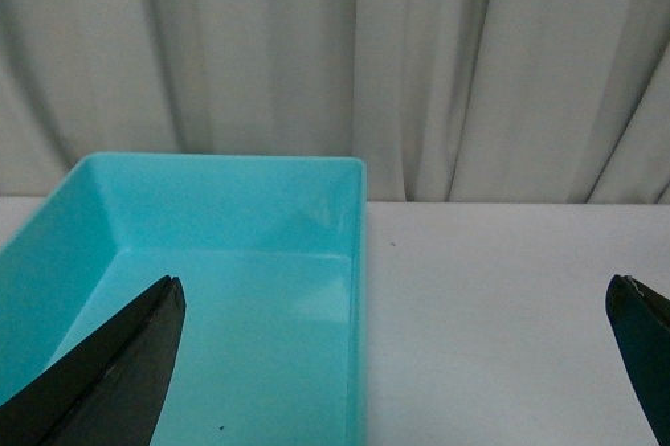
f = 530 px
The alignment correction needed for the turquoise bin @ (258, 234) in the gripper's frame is 82 mm left and 223 mm down.
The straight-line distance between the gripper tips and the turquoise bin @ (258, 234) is 390 mm.
